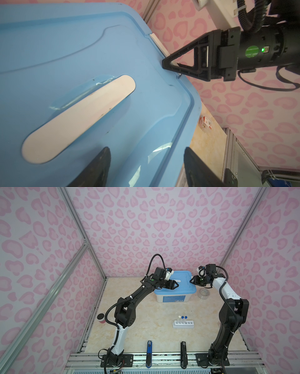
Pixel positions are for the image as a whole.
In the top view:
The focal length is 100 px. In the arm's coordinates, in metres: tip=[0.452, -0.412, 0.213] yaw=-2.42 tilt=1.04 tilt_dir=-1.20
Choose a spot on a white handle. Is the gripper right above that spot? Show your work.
White handle: at (78, 119)
Where the gripper would land: (134, 153)
Error right in the picture ≈ -0.058 m
Error up in the picture ≈ 0.027 m
Picture right, in the arm's axes = (cos(yaw), sin(yaw)) = (cos(-2.42), sin(-2.42)) = (-0.751, -0.661)
Picture up, in the arm's axes = (-sin(yaw), cos(yaw)) = (0.661, -0.751)
Move = error right × picture right + error up × picture up = -0.058 × (-0.751, -0.661) + 0.027 × (0.661, -0.751) = (0.061, 0.018) m
Goal = tip + move = (0.452, -0.412) + (0.061, 0.018) = (0.513, -0.394) m
Distance to move = √(0.061² + 0.018²) = 0.064 m
Lined up (within 0.02 m)? 0.064 ≥ 0.02, so no
